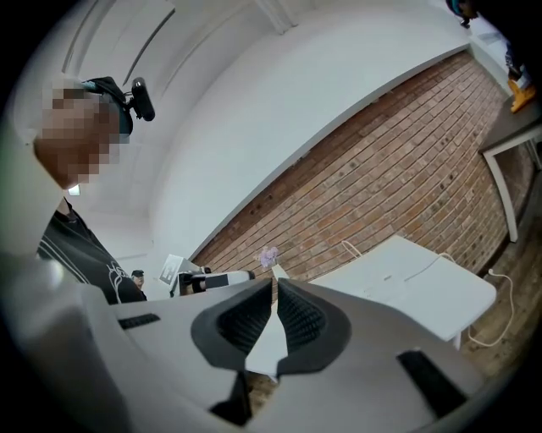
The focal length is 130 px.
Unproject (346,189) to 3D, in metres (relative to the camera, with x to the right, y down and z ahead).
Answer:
(0.424, -0.149, 0.669)

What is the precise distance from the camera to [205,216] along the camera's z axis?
1076mm

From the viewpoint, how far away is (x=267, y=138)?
74.9 cm

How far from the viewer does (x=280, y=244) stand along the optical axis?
88.0 cm

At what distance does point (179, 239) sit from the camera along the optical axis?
1373 millimetres

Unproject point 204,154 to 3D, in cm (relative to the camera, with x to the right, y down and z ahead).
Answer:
(-65.3, -59.4, 108.5)

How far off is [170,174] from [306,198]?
192.0cm

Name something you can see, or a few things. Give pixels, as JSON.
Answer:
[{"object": "table", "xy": [424, 287]}]

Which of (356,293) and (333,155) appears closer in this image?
(356,293)

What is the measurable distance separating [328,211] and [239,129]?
87.9 cm

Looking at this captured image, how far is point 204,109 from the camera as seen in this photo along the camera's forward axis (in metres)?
1.16

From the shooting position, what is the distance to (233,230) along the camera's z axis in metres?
1.10

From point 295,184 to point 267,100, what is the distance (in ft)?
2.19

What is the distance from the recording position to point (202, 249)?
1.37m

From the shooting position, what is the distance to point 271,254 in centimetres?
74.5

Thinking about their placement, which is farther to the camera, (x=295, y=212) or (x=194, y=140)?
(x=194, y=140)

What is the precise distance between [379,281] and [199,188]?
1408 millimetres
